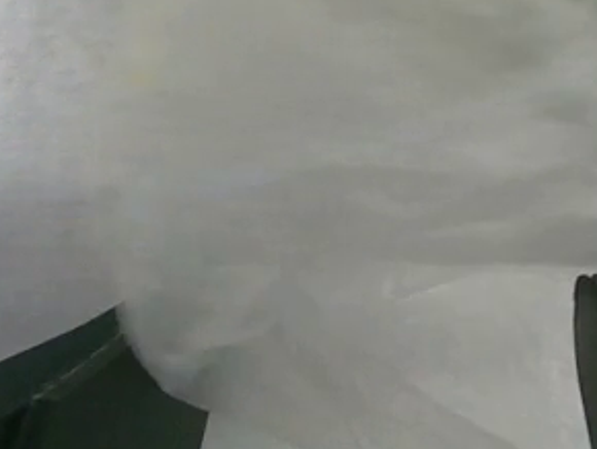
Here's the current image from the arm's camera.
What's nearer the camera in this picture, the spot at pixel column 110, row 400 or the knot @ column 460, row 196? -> the spot at pixel column 110, row 400
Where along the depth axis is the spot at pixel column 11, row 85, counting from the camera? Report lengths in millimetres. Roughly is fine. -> 170 mm
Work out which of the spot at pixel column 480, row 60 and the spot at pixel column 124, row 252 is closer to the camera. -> the spot at pixel column 124, row 252
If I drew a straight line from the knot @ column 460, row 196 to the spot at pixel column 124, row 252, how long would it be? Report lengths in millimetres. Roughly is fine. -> 90 mm
